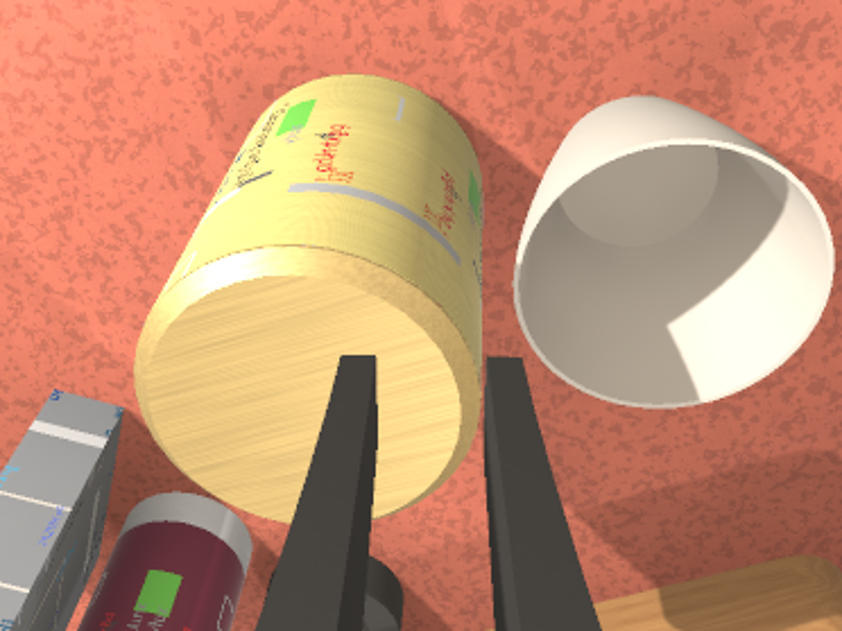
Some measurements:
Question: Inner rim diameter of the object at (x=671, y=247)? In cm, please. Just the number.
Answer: 7.3

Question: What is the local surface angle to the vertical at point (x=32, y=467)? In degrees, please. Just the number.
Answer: 0

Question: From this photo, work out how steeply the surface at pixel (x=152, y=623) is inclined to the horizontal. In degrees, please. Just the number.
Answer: 90

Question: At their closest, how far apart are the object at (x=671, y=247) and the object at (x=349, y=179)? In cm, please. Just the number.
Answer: 0.8

